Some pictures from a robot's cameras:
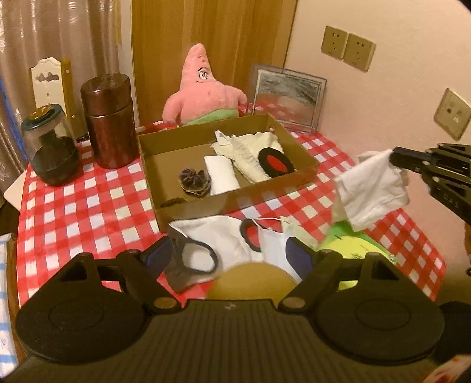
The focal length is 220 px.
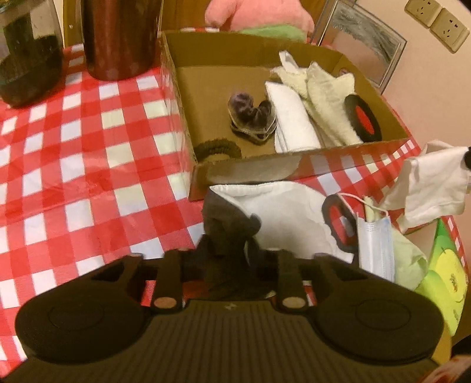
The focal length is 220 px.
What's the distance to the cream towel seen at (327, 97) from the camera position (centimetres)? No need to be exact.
25
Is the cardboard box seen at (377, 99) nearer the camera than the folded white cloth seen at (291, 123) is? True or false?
false
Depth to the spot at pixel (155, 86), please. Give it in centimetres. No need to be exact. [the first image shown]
52
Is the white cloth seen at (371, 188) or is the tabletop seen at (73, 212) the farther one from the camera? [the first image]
tabletop
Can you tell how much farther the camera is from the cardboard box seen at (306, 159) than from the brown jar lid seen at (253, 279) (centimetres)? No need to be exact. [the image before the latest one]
27
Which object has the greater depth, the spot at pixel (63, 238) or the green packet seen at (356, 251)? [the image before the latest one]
spot at pixel (63, 238)
